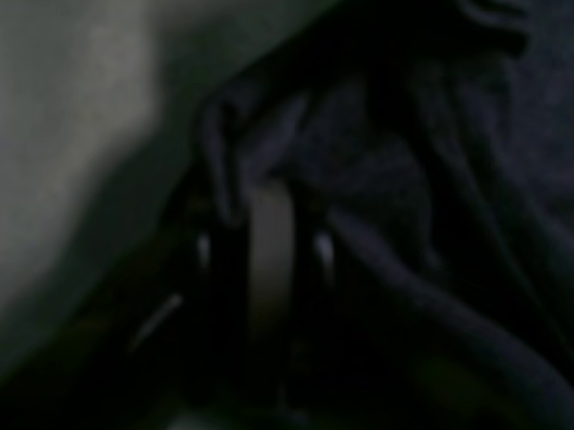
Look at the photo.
[INFO] real distance the surface at (18,71) to the surface at (502,193): 13cm
[INFO] real distance the surface at (568,336) to the surface at (560,19): 11cm
[INFO] real distance the surface at (37,122) to the surface at (131,198): 3cm
[INFO] measured depth of the surface at (560,19): 20cm
[INFO] the surface at (545,126) depth value: 19cm
